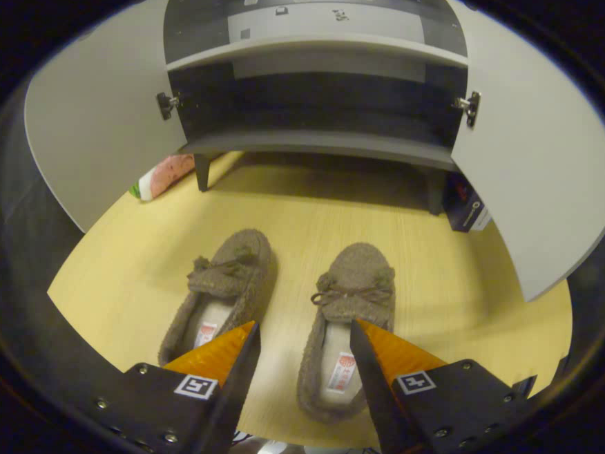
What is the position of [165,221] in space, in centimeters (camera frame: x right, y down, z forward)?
(-28.1, -1.6, 39.1)

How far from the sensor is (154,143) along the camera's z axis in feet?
0.882

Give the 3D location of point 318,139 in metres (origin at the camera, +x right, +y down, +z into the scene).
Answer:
(0.026, -0.158, 0.329)

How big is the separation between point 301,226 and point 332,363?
0.244 metres

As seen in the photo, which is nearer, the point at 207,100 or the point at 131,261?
the point at 131,261

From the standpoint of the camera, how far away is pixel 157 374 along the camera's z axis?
5.7cm

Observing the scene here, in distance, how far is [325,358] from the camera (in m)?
0.175

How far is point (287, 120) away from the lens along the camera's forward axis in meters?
0.421

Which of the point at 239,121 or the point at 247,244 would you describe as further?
the point at 239,121

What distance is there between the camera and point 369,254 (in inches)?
9.36

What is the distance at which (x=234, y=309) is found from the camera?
20.1 cm

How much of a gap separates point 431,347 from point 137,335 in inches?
16.06

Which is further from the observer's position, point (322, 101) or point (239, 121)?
point (322, 101)

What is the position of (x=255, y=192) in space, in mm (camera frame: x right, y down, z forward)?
(-94, -80, 436)

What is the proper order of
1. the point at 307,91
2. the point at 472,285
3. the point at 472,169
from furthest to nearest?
the point at 307,91
the point at 472,285
the point at 472,169

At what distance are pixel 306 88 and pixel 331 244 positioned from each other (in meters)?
0.506

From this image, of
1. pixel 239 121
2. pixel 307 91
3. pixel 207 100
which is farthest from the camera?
pixel 307 91

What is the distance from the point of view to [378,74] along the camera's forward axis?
0.433m

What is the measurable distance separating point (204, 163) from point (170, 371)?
0.429 m

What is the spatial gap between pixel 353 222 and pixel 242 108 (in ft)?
1.664

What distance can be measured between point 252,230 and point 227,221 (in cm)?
10.9

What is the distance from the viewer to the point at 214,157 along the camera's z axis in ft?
1.902

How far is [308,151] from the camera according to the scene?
32.2 cm
